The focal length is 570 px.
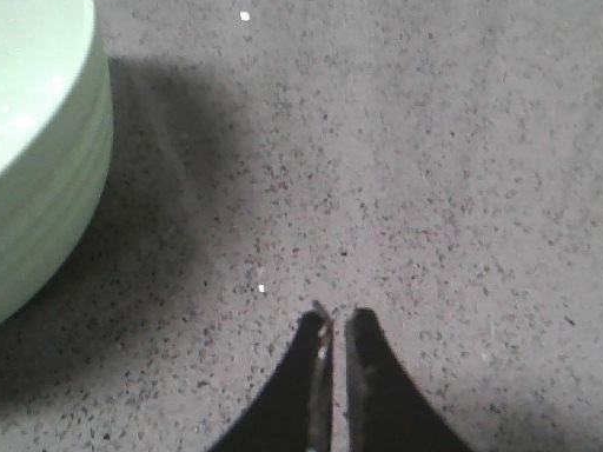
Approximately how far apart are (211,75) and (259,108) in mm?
41

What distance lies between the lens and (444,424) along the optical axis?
7.5 centimetres

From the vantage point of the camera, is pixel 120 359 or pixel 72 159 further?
pixel 120 359

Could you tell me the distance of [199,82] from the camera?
31.7cm

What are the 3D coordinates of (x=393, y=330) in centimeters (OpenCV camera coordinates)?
(3.5, 4.0, 22.1)

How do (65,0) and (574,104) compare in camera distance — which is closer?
(65,0)

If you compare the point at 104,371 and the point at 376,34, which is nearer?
the point at 104,371

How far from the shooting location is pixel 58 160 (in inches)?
6.87

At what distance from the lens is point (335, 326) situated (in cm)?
10.3

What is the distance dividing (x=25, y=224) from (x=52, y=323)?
79 millimetres

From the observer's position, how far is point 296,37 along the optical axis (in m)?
0.333

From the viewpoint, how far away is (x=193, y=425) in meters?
0.209

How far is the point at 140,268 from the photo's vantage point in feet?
0.819

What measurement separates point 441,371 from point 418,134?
0.391 ft

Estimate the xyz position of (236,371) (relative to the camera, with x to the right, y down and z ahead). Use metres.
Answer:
(-0.024, 0.054, 0.219)

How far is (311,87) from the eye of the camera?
12.06 inches

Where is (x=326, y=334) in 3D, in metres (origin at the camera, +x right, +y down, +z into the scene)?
(0.005, 0.019, 0.103)

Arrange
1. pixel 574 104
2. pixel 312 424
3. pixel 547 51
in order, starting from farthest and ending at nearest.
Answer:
pixel 547 51 > pixel 574 104 > pixel 312 424

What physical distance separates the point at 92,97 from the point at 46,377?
0.108 metres

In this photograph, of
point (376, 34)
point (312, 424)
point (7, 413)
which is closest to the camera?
point (312, 424)

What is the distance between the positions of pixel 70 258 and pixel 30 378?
5.3cm

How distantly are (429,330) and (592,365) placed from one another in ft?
0.191

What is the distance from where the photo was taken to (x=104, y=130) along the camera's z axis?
0.205 meters
